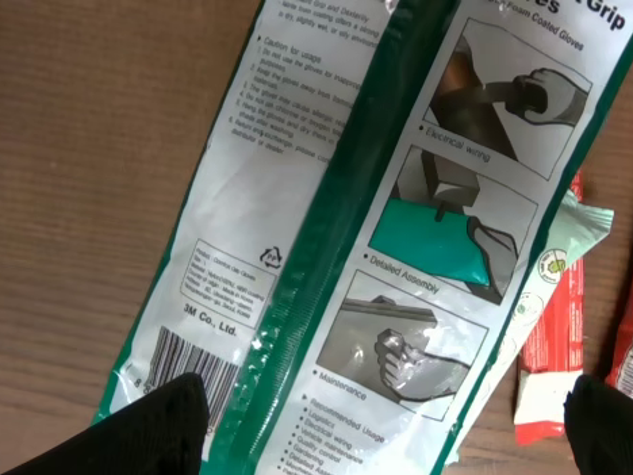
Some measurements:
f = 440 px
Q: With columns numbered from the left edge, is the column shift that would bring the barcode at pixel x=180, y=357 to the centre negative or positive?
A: positive
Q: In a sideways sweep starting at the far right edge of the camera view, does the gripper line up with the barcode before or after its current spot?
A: after
